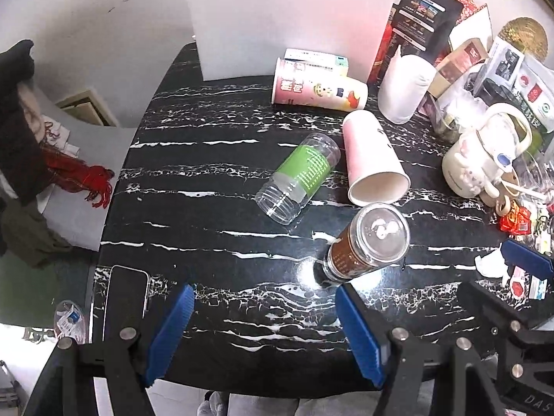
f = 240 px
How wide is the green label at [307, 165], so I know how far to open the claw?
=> 5.4 cm
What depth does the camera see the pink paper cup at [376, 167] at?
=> 26.4 cm
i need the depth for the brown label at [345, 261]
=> 23.2 cm
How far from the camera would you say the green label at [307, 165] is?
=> 29.3 cm
